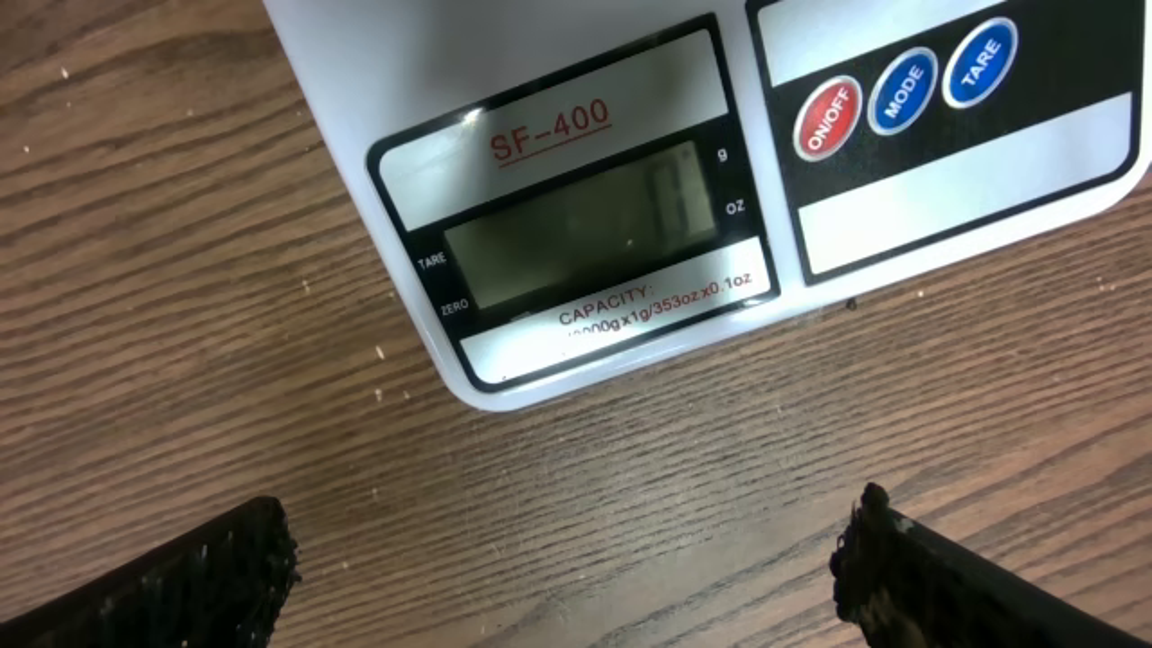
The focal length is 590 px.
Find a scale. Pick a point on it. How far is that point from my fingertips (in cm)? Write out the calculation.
Where the fingertips would meet: at (573, 532), depth ≈ 9.5 cm
Scale: at (650, 171), depth ≈ 11.1 cm
Ahead = object depth - fingertip depth = 11.1 - 9.5 = 1.6 cm
Right of the fingertips ≈ 1.5 cm
Down from the fingertips ≈ -6.3 cm
Distance = sqrt(ahead^2 + right^2 + down^2) = sqrt(1.6^2 + 1.5^2 + (-6.3)^2) = 6.7 cm
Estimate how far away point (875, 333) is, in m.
0.140
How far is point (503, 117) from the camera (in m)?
0.106
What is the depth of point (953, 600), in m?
0.072
